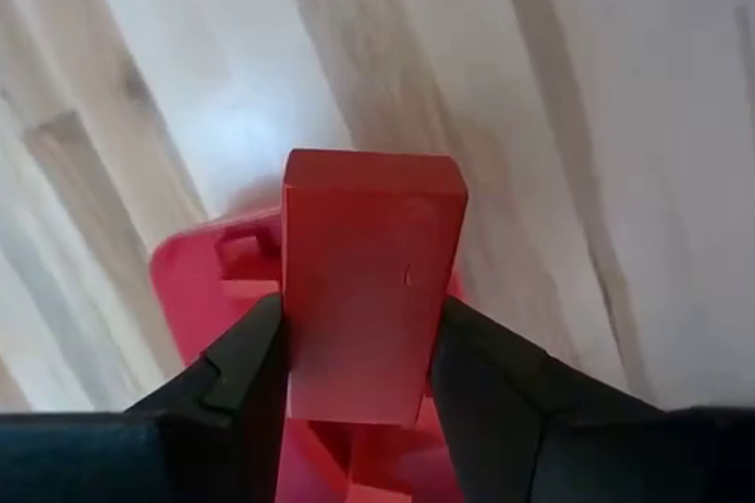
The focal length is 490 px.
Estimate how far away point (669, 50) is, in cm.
21.3
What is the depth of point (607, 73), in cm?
21.9
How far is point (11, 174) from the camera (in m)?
0.274
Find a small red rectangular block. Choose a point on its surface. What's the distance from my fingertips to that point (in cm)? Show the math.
Where the fingertips would meet: at (354, 320), depth: about 11.0 cm
Small red rectangular block: at (372, 202), depth: about 7.7 cm
Ahead = object depth - fingertip depth = 7.7 - 11.0 = -3.3 cm
Right of the fingertips: about 0.0 cm
Down from the fingertips: about -2.4 cm
Distance = sqrt(ahead^2 + right^2 + down^2) = sqrt((-3.3)^2 + 0.0^2 + (-2.4)^2) = 4.1 cm
